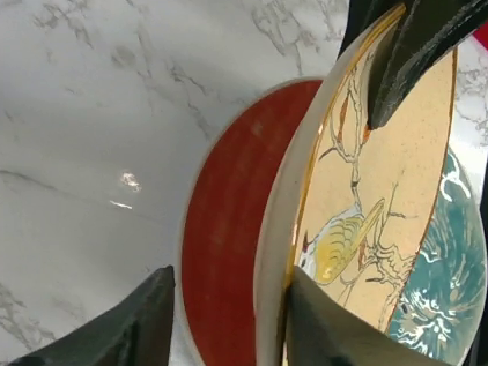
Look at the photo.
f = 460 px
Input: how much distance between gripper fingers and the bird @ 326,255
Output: 6.8 cm
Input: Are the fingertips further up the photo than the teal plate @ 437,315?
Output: yes
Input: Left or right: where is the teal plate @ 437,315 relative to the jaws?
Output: right
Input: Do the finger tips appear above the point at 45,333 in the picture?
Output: yes
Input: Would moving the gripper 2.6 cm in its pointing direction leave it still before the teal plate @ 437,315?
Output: yes
